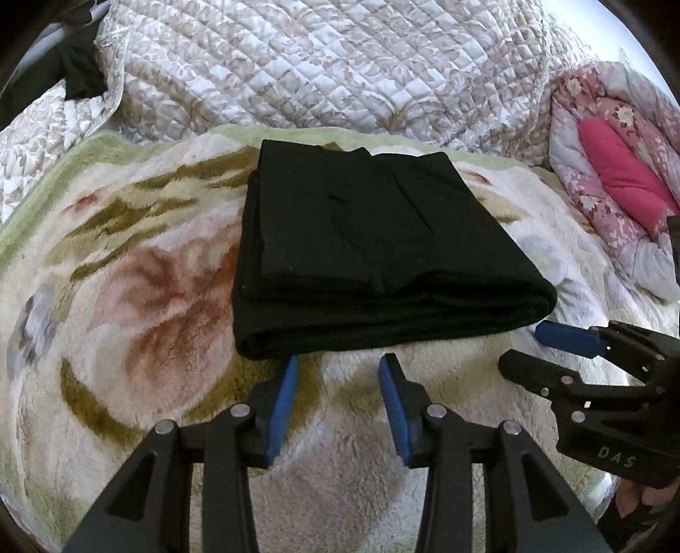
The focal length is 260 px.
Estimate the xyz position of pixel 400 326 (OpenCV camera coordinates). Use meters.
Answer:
(0.033, 0.018, 0.130)

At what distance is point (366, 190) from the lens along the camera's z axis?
0.613 ft

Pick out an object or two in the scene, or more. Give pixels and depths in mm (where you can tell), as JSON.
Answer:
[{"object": "quilted beige bedspread", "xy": [340, 68], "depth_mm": 287}, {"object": "cream fleece blanket", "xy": [140, 298], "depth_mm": 145}, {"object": "pink floral quilt", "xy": [604, 179]}]

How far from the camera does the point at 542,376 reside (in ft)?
0.324

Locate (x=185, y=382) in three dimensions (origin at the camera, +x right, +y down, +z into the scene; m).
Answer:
(-0.081, 0.048, 0.118)

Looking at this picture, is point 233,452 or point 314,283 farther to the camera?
point 314,283

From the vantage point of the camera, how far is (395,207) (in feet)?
0.587

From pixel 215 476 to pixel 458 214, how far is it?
21.9 cm

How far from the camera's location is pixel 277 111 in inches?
12.55

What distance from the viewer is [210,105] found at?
0.283 meters

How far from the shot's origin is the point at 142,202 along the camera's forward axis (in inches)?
6.97

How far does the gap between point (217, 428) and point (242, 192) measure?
22.2 centimetres

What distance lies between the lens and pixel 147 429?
9.5 cm

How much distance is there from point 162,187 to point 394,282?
0.224m

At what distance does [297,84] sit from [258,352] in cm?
37.7

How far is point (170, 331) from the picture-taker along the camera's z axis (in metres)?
0.138

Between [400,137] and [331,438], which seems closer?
[331,438]

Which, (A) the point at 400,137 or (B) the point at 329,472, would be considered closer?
(B) the point at 329,472
